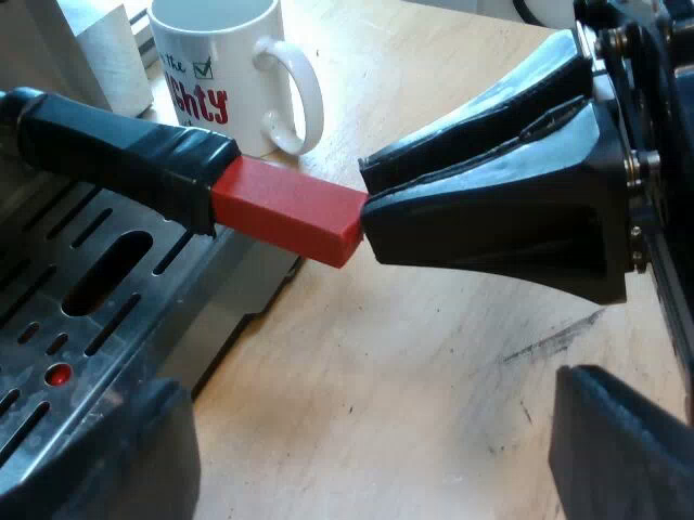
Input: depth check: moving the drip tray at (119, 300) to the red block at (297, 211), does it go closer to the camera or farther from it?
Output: closer
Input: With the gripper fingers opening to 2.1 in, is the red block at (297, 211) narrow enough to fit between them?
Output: yes
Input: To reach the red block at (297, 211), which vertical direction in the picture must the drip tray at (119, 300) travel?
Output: up
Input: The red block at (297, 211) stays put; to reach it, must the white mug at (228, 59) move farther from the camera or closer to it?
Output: closer
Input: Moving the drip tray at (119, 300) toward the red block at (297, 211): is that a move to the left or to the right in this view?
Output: right
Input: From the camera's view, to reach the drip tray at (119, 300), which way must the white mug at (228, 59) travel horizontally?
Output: left
